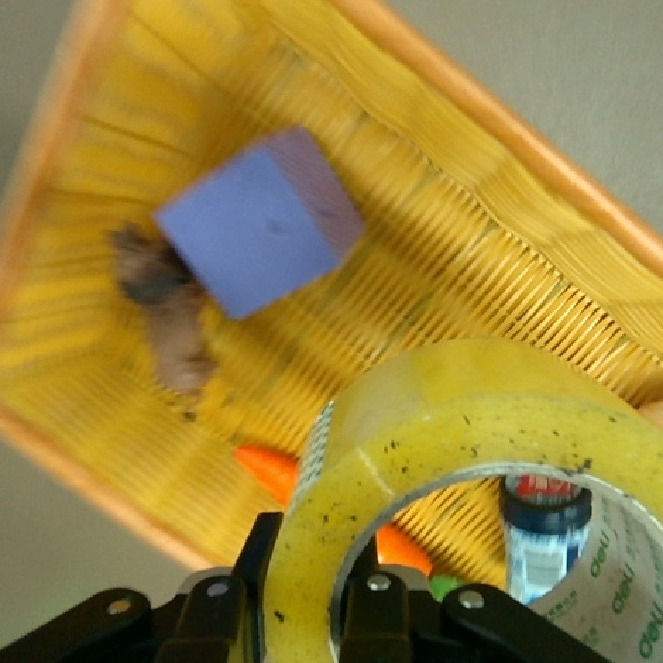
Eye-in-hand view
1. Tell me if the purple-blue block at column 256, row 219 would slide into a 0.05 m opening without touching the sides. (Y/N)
N
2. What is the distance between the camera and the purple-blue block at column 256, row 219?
The range from the camera to the purple-blue block at column 256, row 219 is 227 mm.
